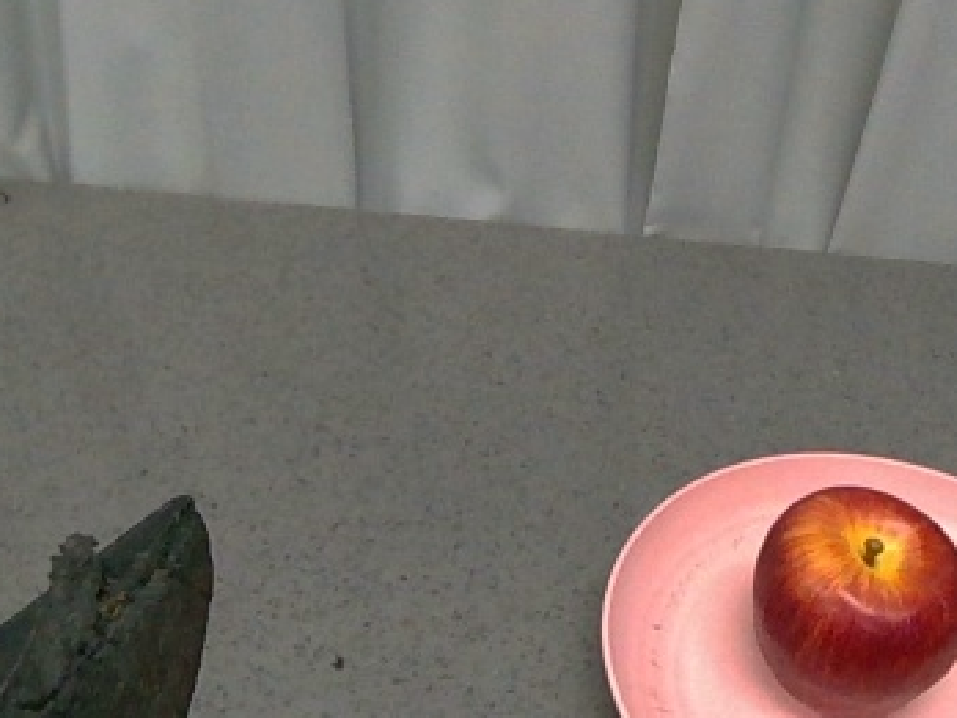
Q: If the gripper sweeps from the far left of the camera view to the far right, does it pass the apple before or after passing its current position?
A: after
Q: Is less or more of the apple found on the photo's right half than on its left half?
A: more
